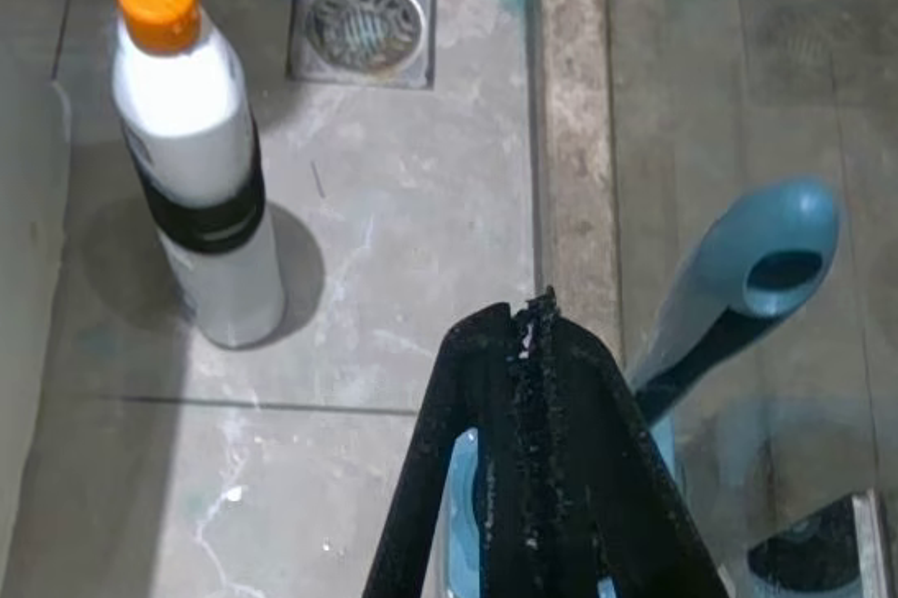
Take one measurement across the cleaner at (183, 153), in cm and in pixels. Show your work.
Physical size: about 5.5 cm
Endpoints: (136, 164), (256, 137)
Size in the image = sqrt((256 - 136)^2 + (164 - 137)^2) = 123 px
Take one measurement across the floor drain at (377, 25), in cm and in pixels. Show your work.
Physical size: about 9.6 cm
Endpoints: (293, 20), (429, 29)
Size in the image = sqrt((429 - 293)^2 + (29 - 20)^2) = 136 px
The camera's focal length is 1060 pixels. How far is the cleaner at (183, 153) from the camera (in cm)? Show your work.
Depth = focal length * physical size / size in the image = 1060 * 5.5 / 123 = 47.4 cm
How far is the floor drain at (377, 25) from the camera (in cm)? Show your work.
Depth = focal length * physical size / size in the image = 1060 * 9.6 / 136 = 74.8 cm
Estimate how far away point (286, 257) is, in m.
0.69
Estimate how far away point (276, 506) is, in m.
0.64
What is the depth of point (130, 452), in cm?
64.2
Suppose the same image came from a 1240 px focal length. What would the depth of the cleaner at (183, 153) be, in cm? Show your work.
Depth = focal length * physical size / size in the image = 1240 * 5.5 / 123 = 55.4 cm
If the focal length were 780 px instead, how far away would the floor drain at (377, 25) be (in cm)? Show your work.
Depth = focal length * physical size / size in the image = 780 * 9.6 / 136 = 55.1 cm
